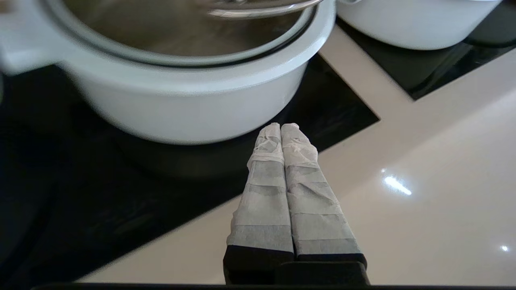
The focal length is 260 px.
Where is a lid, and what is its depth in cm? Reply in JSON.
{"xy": [155, 31], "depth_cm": 41.8}
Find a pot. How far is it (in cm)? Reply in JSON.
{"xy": [414, 24], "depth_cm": 43.2}
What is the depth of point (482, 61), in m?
0.497
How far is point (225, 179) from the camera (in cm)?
32.2
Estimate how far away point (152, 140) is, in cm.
33.1
